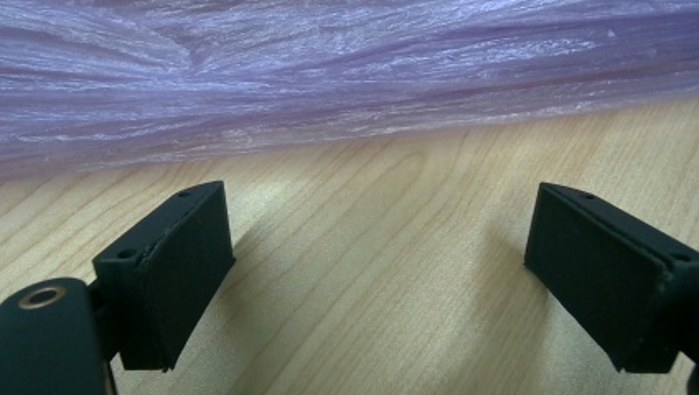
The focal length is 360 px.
Relative to the camera, is the point at (675,58) nearer than the point at (124,241)? -> No.
Please tell me the depth of the point at (536,320) as seen from the camera. Report lengths in centimeters. -> ~9.5 cm.
Guess how far the point at (591,329) is from the lens. Report lengths in centimeters. -> ~6.7 cm.
What depth does the camera see the point at (450,267) at? Report lengths in centimeters. -> ~10.1 cm.
